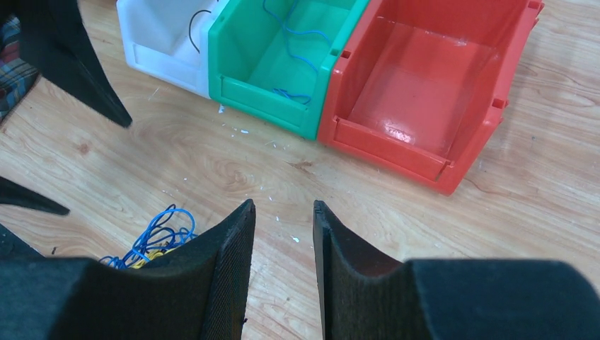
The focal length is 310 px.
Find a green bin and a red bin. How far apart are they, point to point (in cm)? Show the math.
Green bin: pixel (257, 76), depth ≈ 33.9 cm
Red bin: pixel (424, 72), depth ≈ 30.5 cm
Difference in the image plane ≈ 17.3 cm
Depth difference = 33.9 - 30.5 = 3.4 cm
Straight-line distance = √(difference in the image plane² + depth difference²) = √(17.3² + 3.4²) = 17.6 cm
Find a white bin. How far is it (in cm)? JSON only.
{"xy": [153, 58], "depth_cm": 32.5}
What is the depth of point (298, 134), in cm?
28.3
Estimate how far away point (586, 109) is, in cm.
26.8
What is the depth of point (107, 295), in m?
0.036
